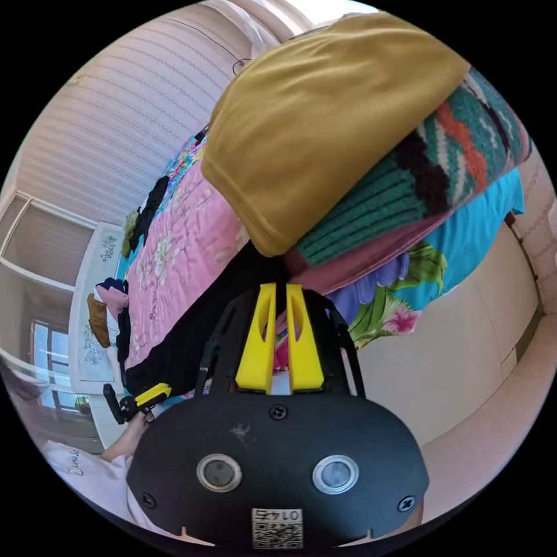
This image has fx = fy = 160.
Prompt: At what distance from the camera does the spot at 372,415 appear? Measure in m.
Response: 0.040 metres

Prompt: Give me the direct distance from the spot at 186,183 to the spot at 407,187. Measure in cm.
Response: 66.5 centimetres

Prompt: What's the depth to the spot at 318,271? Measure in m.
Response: 0.178 metres

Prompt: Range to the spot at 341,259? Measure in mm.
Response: 166 millimetres

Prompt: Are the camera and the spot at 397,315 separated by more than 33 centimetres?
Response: No

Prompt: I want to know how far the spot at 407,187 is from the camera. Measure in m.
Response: 0.061 metres

